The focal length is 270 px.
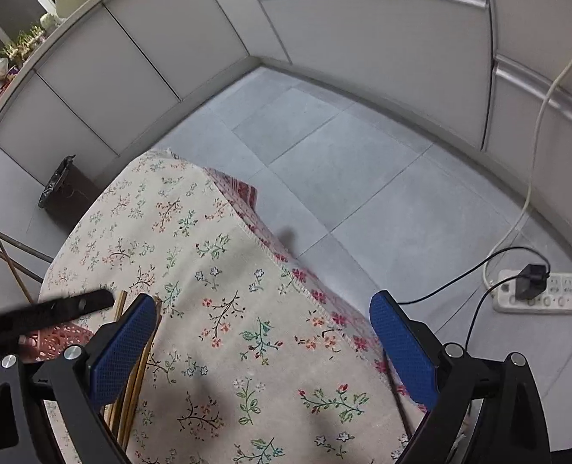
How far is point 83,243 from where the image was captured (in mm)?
437

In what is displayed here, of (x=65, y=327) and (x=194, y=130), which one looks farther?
(x=194, y=130)

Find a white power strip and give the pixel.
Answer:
(562, 292)

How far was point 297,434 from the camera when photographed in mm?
169

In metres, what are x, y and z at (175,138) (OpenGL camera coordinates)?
(-0.502, 0.429, -1.090)

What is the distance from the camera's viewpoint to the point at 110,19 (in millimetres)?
639

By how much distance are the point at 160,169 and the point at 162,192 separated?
0.09 metres

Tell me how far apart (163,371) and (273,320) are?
0.14 metres

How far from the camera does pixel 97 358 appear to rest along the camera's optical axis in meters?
0.06

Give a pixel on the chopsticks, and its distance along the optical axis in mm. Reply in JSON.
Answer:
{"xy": [137, 386], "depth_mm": 238}

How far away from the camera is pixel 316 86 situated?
876mm

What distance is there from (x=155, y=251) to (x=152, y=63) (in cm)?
102.4

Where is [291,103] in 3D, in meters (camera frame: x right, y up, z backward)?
(0.026, 0.460, -0.877)

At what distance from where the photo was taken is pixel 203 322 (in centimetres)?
25.8

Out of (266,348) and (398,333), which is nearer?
(398,333)

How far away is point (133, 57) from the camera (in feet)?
2.69

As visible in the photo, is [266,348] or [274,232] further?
[274,232]

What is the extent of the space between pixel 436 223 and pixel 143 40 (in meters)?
1.25

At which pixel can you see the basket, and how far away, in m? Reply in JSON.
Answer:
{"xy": [57, 336], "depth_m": 0.239}

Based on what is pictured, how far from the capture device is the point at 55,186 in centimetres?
75.4
